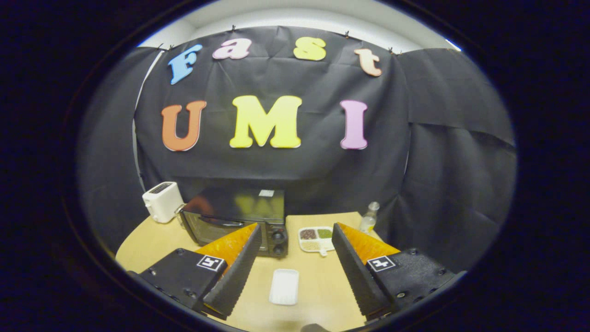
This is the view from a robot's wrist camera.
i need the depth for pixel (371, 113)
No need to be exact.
~71 cm
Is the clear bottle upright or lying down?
The clear bottle is standing upright.
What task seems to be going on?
It looks like a gripper is about to handle kitchen items on a table, though the exact task isn't clear.
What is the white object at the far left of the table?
It looks like a white toaster.
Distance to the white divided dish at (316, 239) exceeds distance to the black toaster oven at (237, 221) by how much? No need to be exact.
~17 cm
